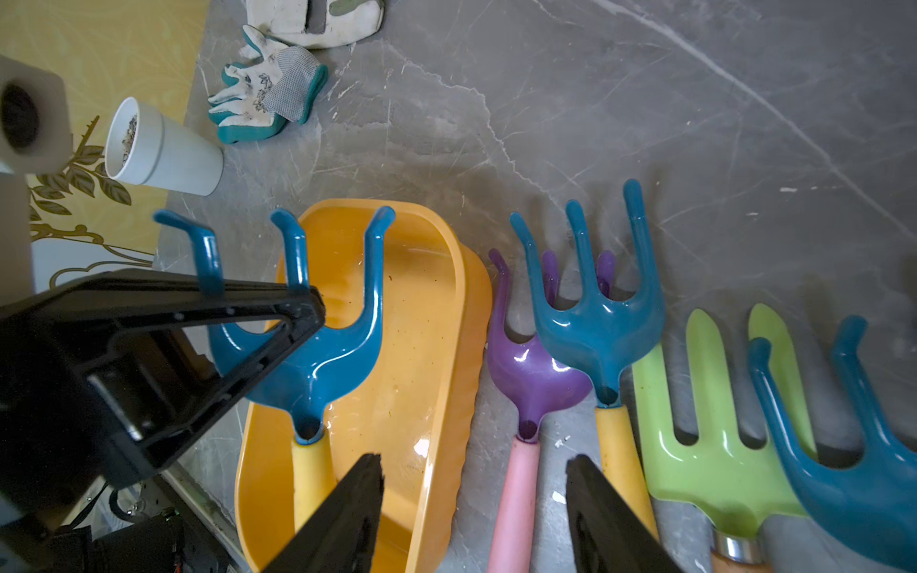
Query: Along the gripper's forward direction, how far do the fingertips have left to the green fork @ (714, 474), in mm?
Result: Around 44 millimeters to go.
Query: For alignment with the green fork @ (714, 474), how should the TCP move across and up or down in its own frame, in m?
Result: The in-plane displacement from the gripper axis to the green fork @ (714, 474) amounts to 0.123 meters to the right and 0.062 meters down.
